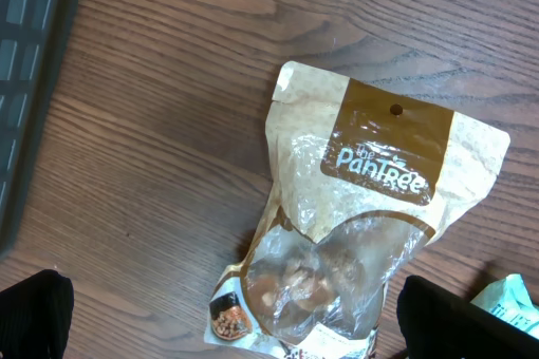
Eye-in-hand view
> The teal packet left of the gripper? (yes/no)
No
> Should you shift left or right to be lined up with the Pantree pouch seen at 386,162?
I'm going with right.
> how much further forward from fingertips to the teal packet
About 3.7 inches along the axis.
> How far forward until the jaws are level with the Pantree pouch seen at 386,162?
The Pantree pouch seen at 386,162: 4.8 inches.
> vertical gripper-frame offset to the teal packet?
Looks like 4.1 inches down.
